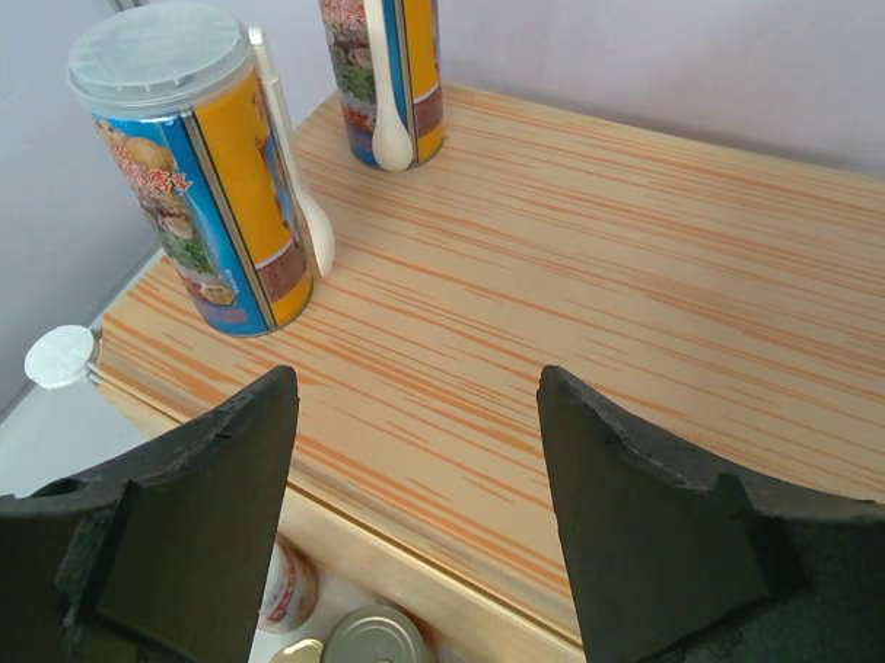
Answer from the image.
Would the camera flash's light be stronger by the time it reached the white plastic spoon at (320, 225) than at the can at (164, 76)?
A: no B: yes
A
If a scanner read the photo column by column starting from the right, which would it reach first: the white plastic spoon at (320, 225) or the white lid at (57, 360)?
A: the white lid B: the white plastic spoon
B
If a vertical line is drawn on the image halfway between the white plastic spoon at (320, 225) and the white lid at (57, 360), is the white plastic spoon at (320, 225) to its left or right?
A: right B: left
A
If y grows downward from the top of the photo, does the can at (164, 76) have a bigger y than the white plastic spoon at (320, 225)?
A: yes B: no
B
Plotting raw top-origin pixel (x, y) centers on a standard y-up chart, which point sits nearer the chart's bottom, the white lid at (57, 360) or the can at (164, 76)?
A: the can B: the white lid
A
